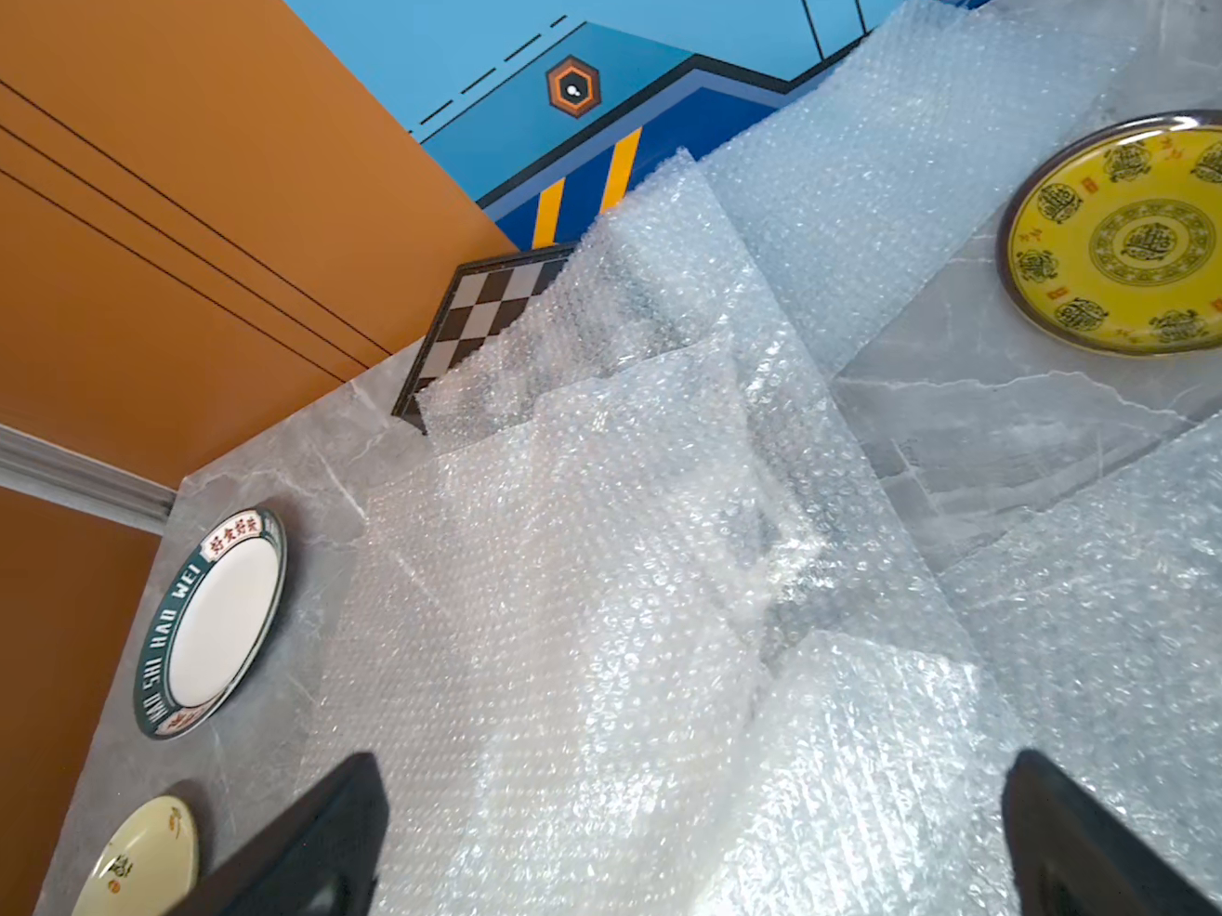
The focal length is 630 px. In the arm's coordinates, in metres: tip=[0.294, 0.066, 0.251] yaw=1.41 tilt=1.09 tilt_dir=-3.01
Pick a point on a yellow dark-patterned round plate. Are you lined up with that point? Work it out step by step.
Yellow dark-patterned round plate: pixel (1178, 231)
Spot straight below the gripper: (953, 828)
Offset right in the picture: about 0.167 m
Offset up in the picture: about 0.261 m
Picture right, in the arm's axes = (cos(yaw), sin(yaw)) = (cos(1.41), sin(1.41)) = (0.160, 0.987)
Picture up, in the arm's axes = (-sin(yaw), cos(yaw)) = (-0.987, 0.160)
Move = offset right * picture right + offset up * picture up = 0.167 * (0.160, 0.987) + 0.261 * (-0.987, 0.160) = (-0.231, 0.207) m
New position = tip + move = (0.294, 0.066) + (-0.231, 0.207) = (0.063, 0.273) m
Distance to move = sqrt((-0.231)^2 + 0.207^2) = 0.310 m
Lined up (within 0.02 m)? 0.310 >= 0.02, so no
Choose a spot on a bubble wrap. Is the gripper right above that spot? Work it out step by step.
Bubble wrap: pixel (862, 181)
Spot straight below the gripper: (953, 828)
Offset right in the picture: about 0.014 m (as if seen from straight overhead; perspective puts the point's pixel left of the landing spot)
Offset up in the picture: about 0.363 m
Picture right, in the arm's axes = (cos(yaw), sin(yaw)) = (cos(1.41), sin(1.41)) = (0.160, 0.987)
Picture up, in the arm's axes = (-sin(yaw), cos(yaw)) = (-0.987, 0.160)
Move = offset right * picture right + offset up * picture up = 0.014 * (0.160, 0.987) + 0.363 * (-0.987, 0.160) = (-0.356, 0.072) m
New position = tip + move = (0.294, 0.066) + (-0.356, 0.072) = (-0.062, 0.138) m
Distance to move = sqrt((-0.356)^2 + 0.072^2) = 0.363 m
Lined up (within 0.02 m)? 0.363 >= 0.02, so no
